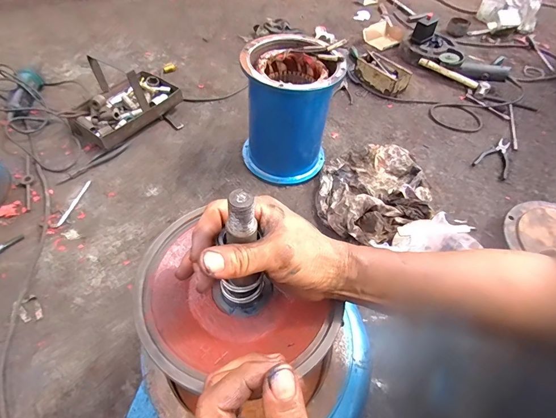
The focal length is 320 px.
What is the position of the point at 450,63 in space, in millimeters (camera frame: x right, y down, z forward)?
(675, -570, 1273)

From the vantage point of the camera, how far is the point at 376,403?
626mm

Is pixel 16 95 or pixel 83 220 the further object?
pixel 16 95

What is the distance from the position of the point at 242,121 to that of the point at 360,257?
923 millimetres

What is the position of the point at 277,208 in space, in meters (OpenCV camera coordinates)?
(-0.001, 0.000, 0.279)

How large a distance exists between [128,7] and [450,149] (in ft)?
5.118

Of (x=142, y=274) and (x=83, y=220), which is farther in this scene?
(x=83, y=220)

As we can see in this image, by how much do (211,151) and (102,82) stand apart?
0.433 metres

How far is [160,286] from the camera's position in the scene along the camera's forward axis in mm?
328

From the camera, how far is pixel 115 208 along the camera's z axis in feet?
2.838

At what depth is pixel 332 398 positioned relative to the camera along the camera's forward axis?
0.441 metres

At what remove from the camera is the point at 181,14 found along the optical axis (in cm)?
153.9

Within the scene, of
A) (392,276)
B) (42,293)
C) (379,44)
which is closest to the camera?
(392,276)

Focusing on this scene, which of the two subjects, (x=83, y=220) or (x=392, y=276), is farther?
(x=83, y=220)

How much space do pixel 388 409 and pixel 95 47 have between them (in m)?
1.580

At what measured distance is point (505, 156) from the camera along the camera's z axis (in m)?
1.042

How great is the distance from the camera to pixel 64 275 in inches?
28.96

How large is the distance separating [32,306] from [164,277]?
551 millimetres

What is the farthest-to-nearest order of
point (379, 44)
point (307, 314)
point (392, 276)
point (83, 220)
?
point (379, 44), point (83, 220), point (307, 314), point (392, 276)

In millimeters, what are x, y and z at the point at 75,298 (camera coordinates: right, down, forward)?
(-440, 194, 704)

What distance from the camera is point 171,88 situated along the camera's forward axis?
109.6 centimetres

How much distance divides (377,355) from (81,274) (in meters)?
0.673

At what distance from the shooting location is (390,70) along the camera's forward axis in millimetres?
1268
